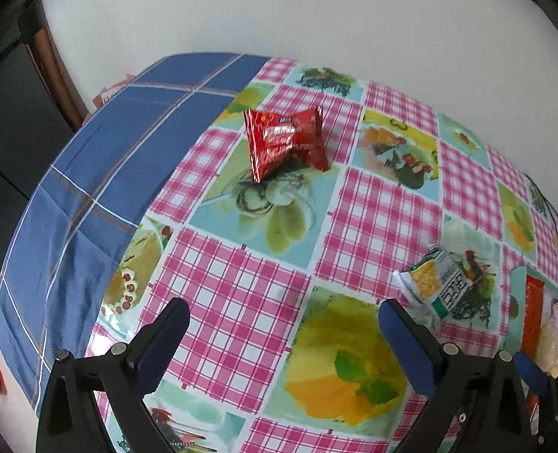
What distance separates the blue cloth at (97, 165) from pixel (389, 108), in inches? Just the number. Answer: 16.3
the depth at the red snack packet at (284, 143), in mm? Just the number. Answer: 193
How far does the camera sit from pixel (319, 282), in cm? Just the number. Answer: 17.9
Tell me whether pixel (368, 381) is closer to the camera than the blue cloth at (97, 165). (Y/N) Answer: Y
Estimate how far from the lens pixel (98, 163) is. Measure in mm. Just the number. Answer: 232
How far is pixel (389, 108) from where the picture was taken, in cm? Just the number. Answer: 27.3
